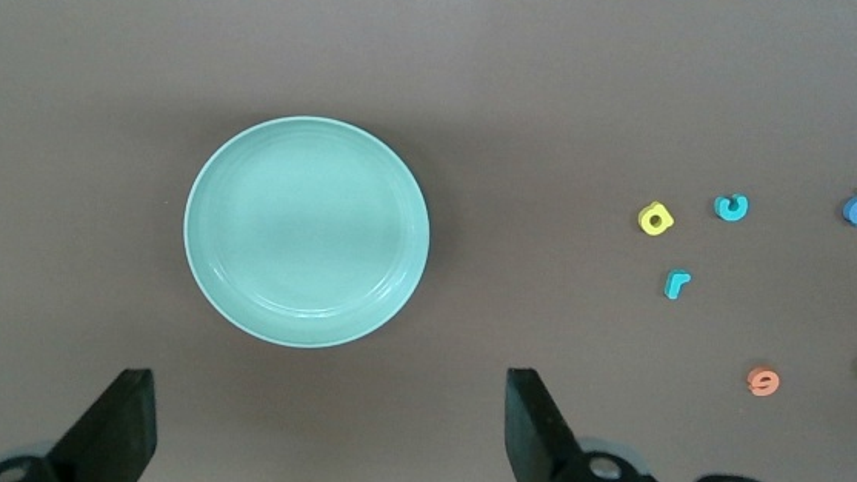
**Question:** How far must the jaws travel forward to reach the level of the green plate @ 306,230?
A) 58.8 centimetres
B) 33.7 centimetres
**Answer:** B

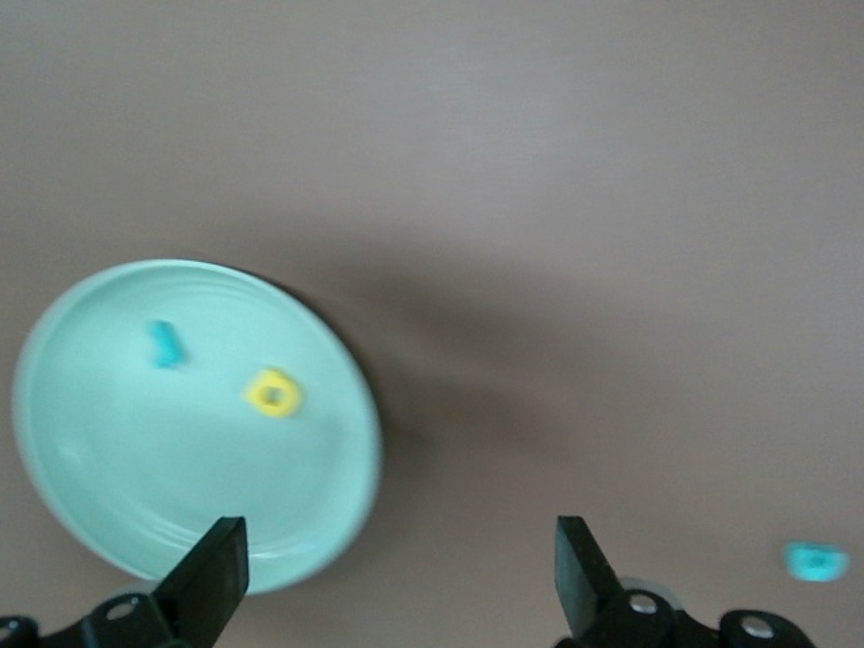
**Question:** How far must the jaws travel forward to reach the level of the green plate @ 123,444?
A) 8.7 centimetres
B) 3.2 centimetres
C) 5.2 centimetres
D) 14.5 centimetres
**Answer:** D

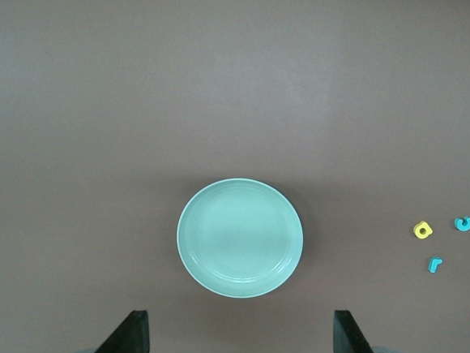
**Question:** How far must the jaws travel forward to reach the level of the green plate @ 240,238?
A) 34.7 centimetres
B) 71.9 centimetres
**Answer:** A

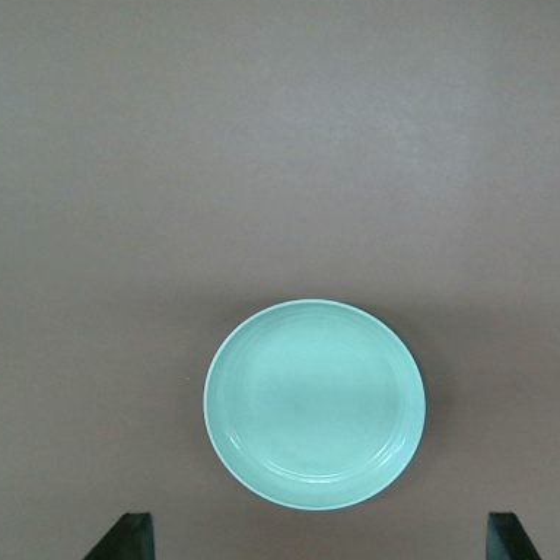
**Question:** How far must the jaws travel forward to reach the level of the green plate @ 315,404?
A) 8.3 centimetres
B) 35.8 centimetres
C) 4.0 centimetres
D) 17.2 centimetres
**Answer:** B

